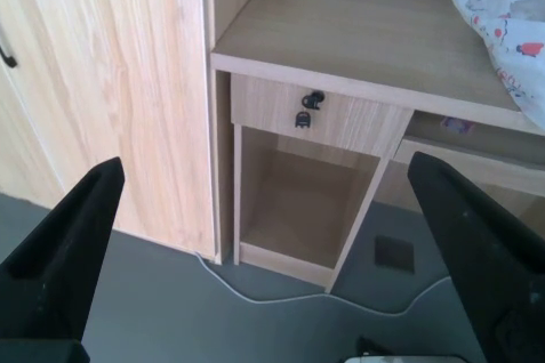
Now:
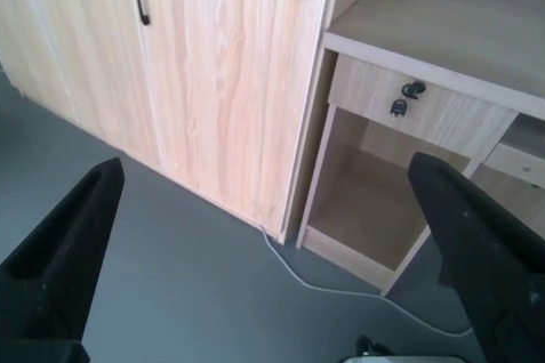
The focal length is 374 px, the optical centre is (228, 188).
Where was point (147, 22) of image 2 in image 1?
[14, 63]
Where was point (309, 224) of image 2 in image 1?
[241, 240]
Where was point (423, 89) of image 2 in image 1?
[322, 98]
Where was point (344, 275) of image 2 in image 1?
[287, 282]
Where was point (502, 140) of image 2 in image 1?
[405, 136]
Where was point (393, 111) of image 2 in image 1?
[298, 124]
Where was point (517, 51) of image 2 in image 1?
[401, 47]
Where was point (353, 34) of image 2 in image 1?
[242, 52]
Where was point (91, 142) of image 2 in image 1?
out of view
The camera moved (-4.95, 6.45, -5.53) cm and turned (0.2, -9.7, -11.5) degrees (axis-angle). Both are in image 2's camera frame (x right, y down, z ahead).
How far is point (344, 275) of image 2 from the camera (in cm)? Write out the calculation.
Same point in image 1: (287, 282)
Lens distortion: small
Corrected for the turn = (287, 282) rotated by (-0.2, 9.7, 11.5) degrees = (333, 304)
Shift in y = 304 - 275 = 29 px
Pixels from centre = 304 - 188 = 116 px
Depth = (focal length · move down - pixels from centre · move ahead) / shift = (374 · 6.45 - 116 · (-5.53)) / 29 = (2412.3 - (-641.48)) / 29 = 3053.78 / 29 = 105.3 cm
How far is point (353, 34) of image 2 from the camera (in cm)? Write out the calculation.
Same point in image 1: (242, 52)
Lens distortion: small
Corrected for the turn = (242, 52) rotated by (-0.2, 9.7, 11.5) degrees = (334, 62)
Shift in y = 62 - 34 = 28 px
Pixels from centre = 62 - 188 = -126 px
Depth = (focal length · move down - pixels from centre · move ahead) / shift = (374 · 6.45 - (-126) · (-5.53)) / 28 = (2412.3 - 696.78) / 28 = 1715.52 / 28 = 61.3 cm
